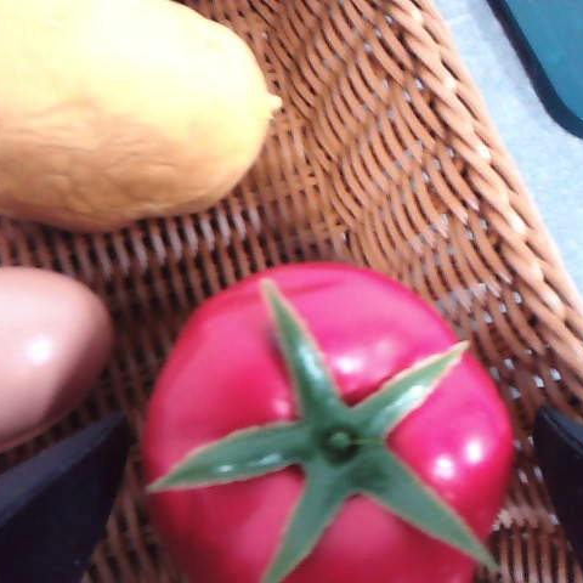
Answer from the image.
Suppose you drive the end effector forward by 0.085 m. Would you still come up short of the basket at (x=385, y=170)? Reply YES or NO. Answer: NO
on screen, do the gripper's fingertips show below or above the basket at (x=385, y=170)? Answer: Below
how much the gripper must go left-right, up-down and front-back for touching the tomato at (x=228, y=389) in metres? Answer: 0.021 m to the left / 0.018 m up / 0.015 m back
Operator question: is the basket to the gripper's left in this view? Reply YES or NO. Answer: NO
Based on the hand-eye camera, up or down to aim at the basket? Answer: Up
